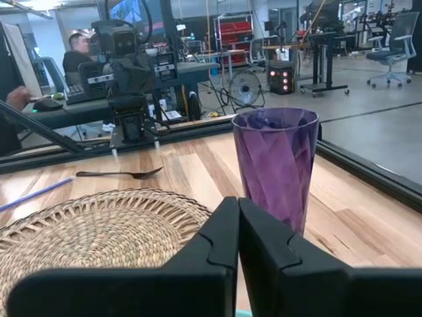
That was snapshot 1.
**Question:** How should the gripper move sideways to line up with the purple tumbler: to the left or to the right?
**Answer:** right

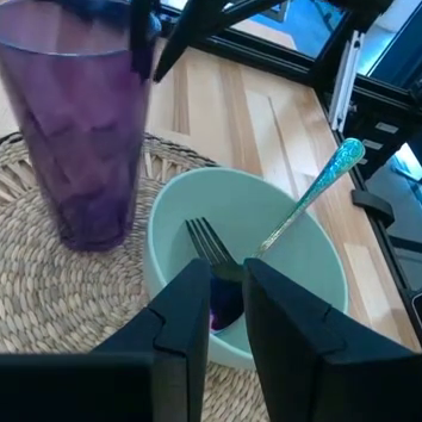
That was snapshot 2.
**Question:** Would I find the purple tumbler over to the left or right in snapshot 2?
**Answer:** left

